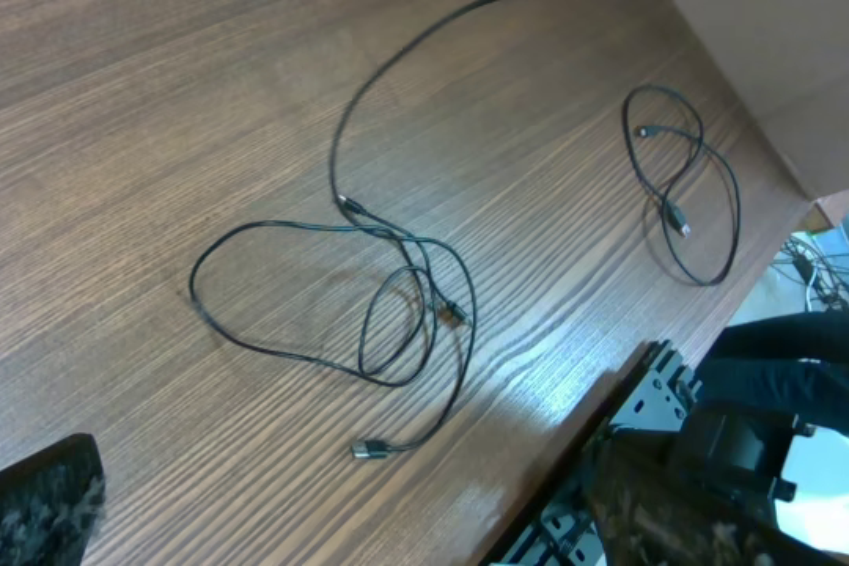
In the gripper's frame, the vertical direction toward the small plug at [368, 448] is down.
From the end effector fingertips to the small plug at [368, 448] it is 326 millimetres.
